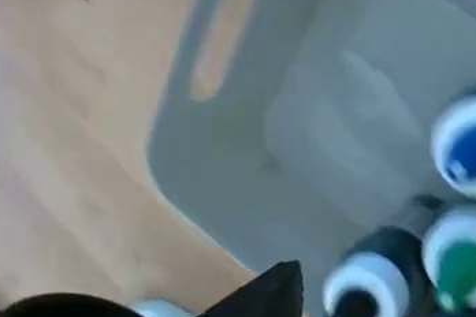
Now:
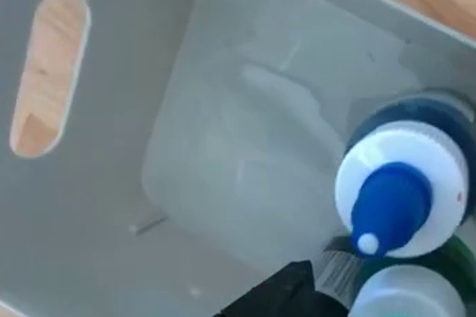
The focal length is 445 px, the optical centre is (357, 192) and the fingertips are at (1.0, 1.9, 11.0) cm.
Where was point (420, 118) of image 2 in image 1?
out of view
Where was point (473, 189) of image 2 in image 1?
out of view
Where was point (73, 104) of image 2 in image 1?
[230, 68]
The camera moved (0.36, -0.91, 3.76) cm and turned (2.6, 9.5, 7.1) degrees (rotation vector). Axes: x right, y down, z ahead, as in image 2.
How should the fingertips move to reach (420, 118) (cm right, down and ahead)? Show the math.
In image 1: out of view, so can't triangulate
Depth ~ 9.9 cm
Right of the camera = (x - centre x) * depth / focal length = (420 - 357) * 9.9 / 445 = 1.4 cm
Down from the camera = (y - centre y) * depth / focal length = (118 - 192) * 9.9 / 445 = -1.6 cm
Offset = (right, down, depth) - fingertips = (1.4, -1.6, 9.9) - (1.0, 1.9, 11.0) = (0.4, -3.5, -1.1) cm
Would closing now pinch that exact spot? no
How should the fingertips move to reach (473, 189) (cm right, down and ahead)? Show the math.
In image 1: out of view, so can't triangulate
Depth ~ 9.7 cm
Right of the camera = (x - centre x) * depth / focal length = (473 - 357) * 9.7 / 445 = 2.5 cm
Down from the camera = (y - centre y) * depth / focal length = (189 - 192) * 9.7 / 445 = -0.1 cm
Offset = (right, down, depth) - fingertips = (2.5, -0.1, 9.7) - (1.0, 1.9, 11.0) = (1.5, -2.0, -1.3) cm
Would closing now pinch that exact spot? no
